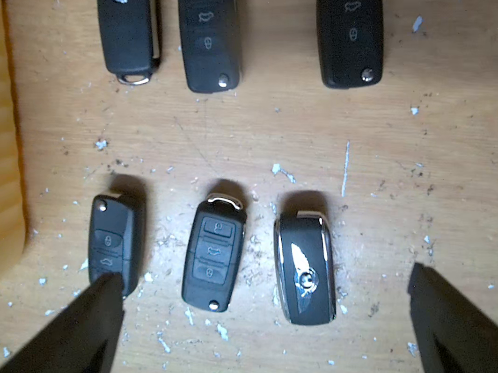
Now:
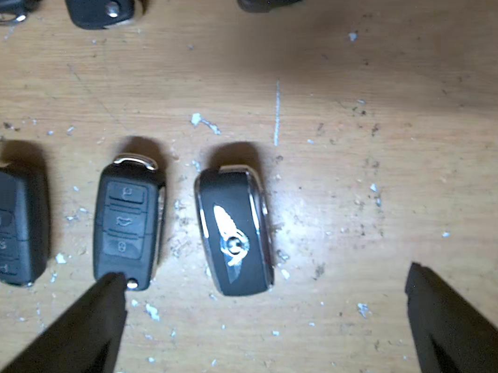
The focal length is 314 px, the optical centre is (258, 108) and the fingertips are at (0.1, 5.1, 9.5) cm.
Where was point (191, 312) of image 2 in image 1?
[256, 336]
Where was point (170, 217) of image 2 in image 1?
[246, 250]
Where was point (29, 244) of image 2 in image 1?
[130, 263]
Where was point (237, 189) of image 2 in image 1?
[312, 232]
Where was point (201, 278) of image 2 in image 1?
[267, 306]
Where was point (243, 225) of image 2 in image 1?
[315, 264]
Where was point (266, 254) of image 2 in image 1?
[332, 291]
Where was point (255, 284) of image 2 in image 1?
[320, 316]
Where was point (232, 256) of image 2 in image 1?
[303, 290]
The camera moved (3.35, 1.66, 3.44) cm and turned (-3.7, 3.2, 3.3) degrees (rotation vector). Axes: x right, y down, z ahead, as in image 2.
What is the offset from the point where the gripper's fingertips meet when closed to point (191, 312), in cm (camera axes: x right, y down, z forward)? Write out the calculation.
Same point in image 1: (256, 336)
Lens distortion: small
Without the rotation = (256, 336) rotated by (3.7, -3.2, -3.3) degrees = (251, 307)
Shift in x = 251 - 191 = 60 px
Pixels from centre = 251 - 258 = -7 px
Depth = (focal length × move right - pixels from centre × move ahead) / shift = (314 × 3.35 - (-7) × 3.44) / 60 = (1051.9 - (-24.08)) / 60 = 1075.98 / 60 = 17.9 cm
Right of the camera ≈ -3.8 cm
Down from the camera ≈ 11.0 cm
From the fingertips = (right, down, depth) - fingertips = (-3.8, 11.0, 17.9) - (0.1, 5.1, 9.5) = (-3.9, 5.9, 8.4) cm
Between the fingers? no
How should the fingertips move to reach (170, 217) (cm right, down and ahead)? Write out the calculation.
Same point in image 1: (246, 250)
Lens distortion: small
Without the rotation = (246, 250) rotated by (3.7, -3.2, -3.3) degrees = (236, 228)
Shift in x = 236 - 170 = 66 px
Pixels from centre = 236 - 258 = -22 px
Depth = (focal length × move right - pixels from centre × move ahead) / shift = (314 × 3.35 - (-22) × 3.44) / 66 = (1051.9 - (-75.68)) / 66 = 1127.58 / 66 = 17.1 cm
Right of the camera ≈ -4.8 cm
Down from the camera ≈ 5.6 cm
From the fingertips = (right, down, depth) - fingertips = (-4.8, 5.6, 17.1) - (0.1, 5.1, 9.5) = (-4.9, 0.5, 7.6) cm
Between the fingers? no
